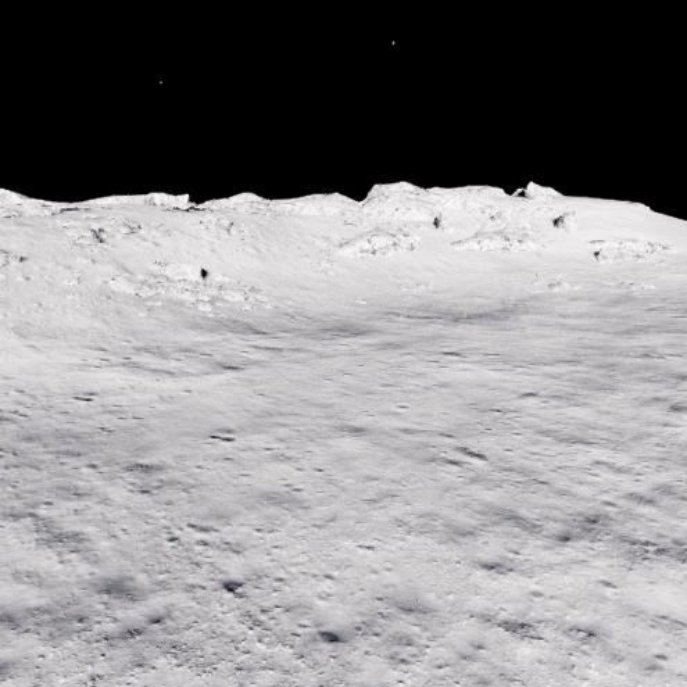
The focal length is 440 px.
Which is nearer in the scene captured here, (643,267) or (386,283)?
(386,283)

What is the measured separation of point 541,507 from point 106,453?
1256 centimetres

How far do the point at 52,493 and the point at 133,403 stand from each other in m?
5.63

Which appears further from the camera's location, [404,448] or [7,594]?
[404,448]

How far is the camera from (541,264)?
167 ft

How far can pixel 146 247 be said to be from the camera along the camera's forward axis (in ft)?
122

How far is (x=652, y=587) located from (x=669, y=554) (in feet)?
4.95

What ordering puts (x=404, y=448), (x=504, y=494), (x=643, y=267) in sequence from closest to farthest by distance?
(x=504, y=494) → (x=404, y=448) → (x=643, y=267)

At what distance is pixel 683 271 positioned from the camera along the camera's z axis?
4856 centimetres

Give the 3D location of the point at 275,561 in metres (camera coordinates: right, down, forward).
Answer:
(-1.42, 4.63, 9.73)

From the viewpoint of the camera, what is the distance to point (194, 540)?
404 inches

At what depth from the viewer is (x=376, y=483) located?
1256 centimetres

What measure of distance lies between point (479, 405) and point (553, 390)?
412 centimetres

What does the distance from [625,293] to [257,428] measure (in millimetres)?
41669

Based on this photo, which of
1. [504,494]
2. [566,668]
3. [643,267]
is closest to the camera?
[566,668]

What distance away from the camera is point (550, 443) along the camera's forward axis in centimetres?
1519

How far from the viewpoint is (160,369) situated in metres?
20.5

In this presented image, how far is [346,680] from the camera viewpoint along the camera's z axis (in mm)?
7459

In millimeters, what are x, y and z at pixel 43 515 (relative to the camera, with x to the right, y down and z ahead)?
(-6981, 4001, 10934)

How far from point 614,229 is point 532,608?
6508 cm

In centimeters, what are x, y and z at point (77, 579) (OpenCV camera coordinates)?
(-521, 462, 919)

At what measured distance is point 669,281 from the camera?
4614cm

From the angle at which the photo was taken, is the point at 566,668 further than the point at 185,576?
No
